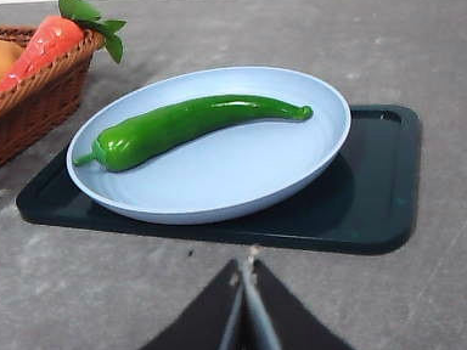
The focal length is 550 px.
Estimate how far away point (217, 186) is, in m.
0.365
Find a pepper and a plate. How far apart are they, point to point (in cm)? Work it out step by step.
Pepper: at (141, 137), depth ≈ 38.6 cm
Plate: at (232, 171), depth ≈ 37.7 cm
Offset in the image plane ≈ 6.9 cm
Depth offset = 38.6 - 37.7 = 0.9 cm
Distance = √(offset in the image plane² + depth offset²) = √(6.9² + 0.9²) = 7.0 cm
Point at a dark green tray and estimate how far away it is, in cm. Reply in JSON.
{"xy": [358, 210], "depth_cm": 32.9}
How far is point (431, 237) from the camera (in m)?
0.307
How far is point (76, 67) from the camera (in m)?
0.463
